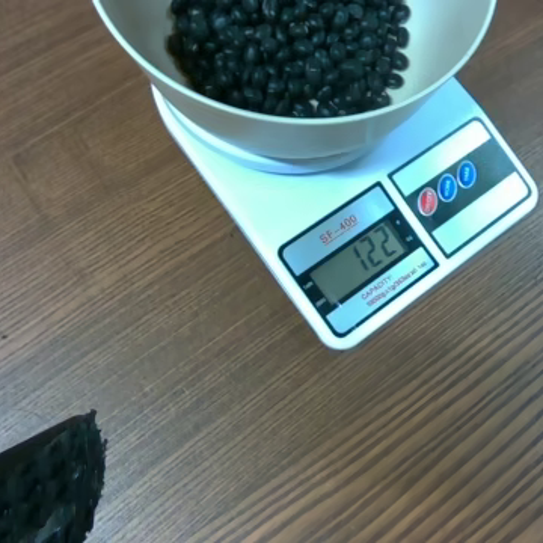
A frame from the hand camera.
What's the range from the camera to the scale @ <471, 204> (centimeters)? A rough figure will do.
27 centimeters
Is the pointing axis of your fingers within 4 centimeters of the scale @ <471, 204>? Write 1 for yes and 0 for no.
0
